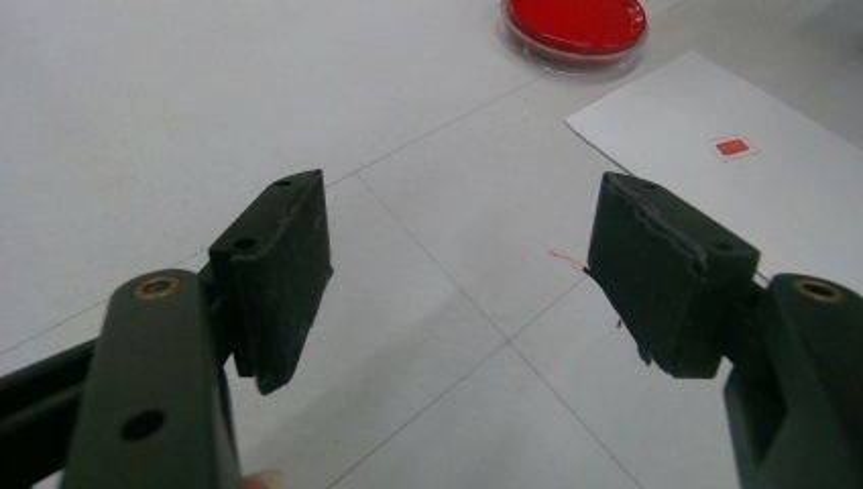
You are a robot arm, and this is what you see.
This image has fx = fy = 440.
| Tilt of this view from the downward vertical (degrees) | 33 |
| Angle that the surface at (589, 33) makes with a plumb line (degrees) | 85 |
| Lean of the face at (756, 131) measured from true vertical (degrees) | 90 |
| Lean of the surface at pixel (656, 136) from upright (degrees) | 90 |
